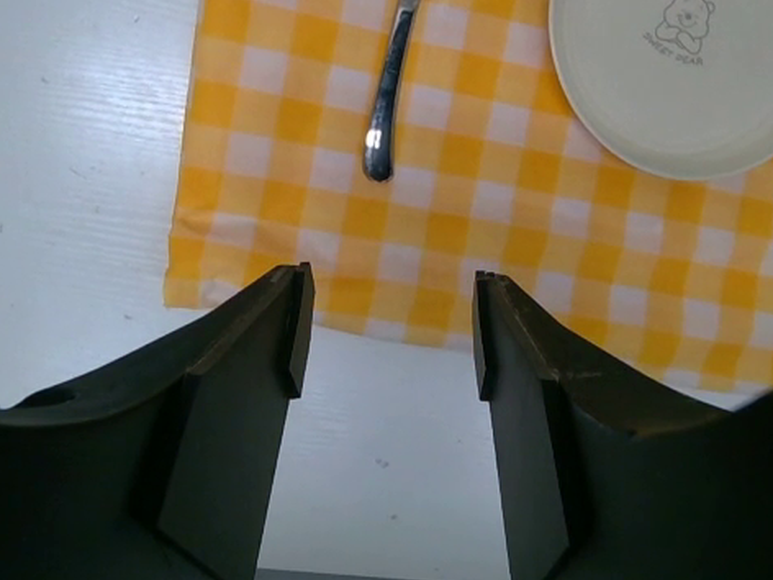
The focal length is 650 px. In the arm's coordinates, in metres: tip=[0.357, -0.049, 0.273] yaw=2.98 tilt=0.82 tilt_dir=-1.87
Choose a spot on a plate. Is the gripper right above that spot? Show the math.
Plate: pixel (700, 33)
Where the gripper would land: (348, 209)
Offset right in the image ≈ 0.227 m
Offset up in the image ≈ 0.114 m
Image right, in the arm's axes = (cos(yaw), sin(yaw)) = (cos(2.98), sin(2.98)) = (-0.987, 0.161)
Image up, in the arm's axes = (-sin(yaw), cos(yaw)) = (-0.161, -0.987)
Move = offset right * image right + offset up * image up = 0.227 * (-0.987, 0.161) + 0.114 * (-0.161, -0.987) = (-0.242, -0.076) m
New position = tip + move = (0.357, -0.049) + (-0.242, -0.076) = (0.115, -0.125) m
Length of the move = sqrt((-0.242)^2 + (-0.076)^2) = 0.254 m
Lined up (within 0.02 m)? 0.254 >= 0.02, so no
